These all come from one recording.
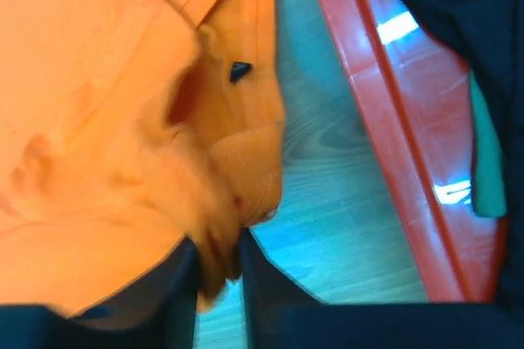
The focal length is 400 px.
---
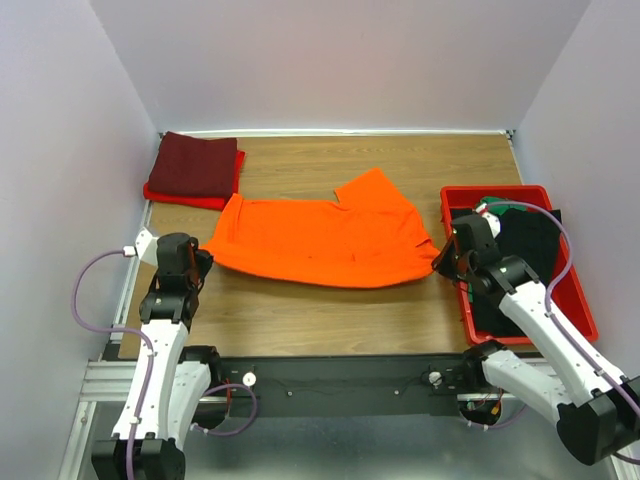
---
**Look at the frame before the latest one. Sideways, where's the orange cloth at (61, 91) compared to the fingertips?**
Left 11.6 cm

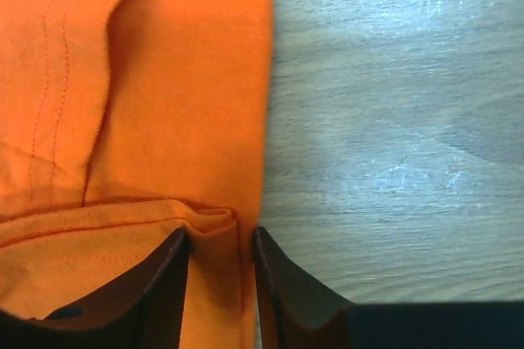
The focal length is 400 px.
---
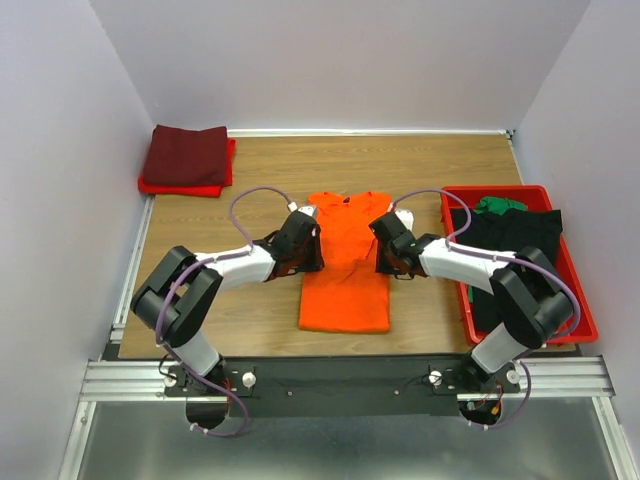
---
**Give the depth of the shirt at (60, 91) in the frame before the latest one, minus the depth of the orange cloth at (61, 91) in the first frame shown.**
-14.7 cm

